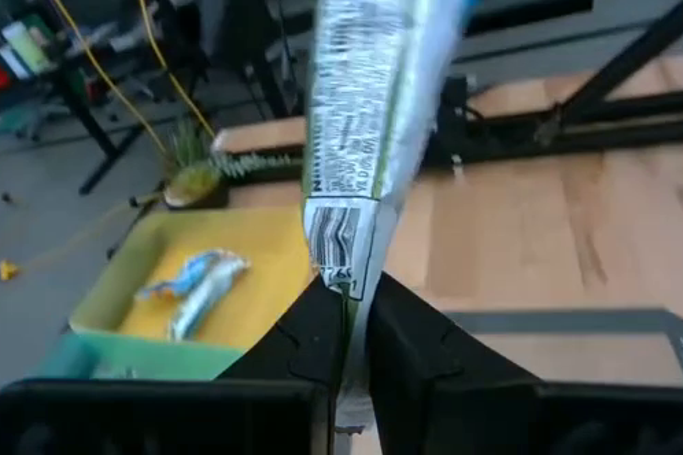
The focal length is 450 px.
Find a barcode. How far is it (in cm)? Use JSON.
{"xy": [333, 222], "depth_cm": 9.2}
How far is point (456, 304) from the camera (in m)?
0.433
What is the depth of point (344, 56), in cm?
9.2
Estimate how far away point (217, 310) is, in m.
0.538
